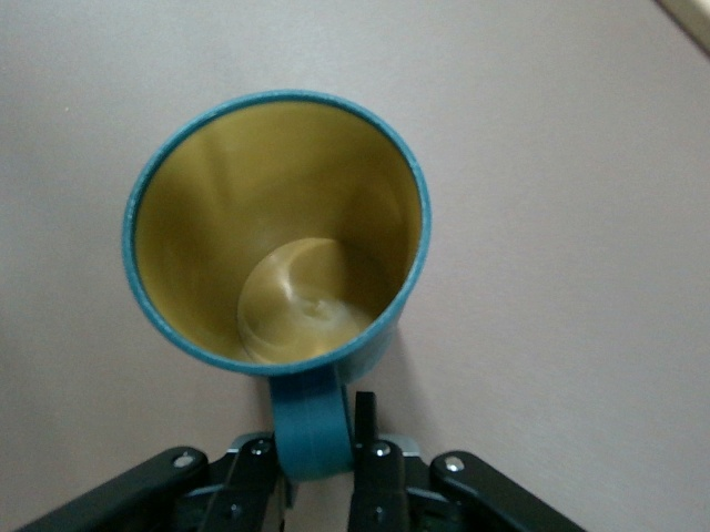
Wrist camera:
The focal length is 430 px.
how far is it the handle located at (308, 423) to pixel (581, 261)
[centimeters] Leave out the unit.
17.7
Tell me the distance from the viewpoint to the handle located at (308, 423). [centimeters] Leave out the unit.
11.0
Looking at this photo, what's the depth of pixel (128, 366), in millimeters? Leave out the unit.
225
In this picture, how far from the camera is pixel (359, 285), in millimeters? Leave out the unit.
205
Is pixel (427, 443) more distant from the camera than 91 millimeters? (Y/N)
Y
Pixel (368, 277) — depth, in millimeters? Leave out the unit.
206
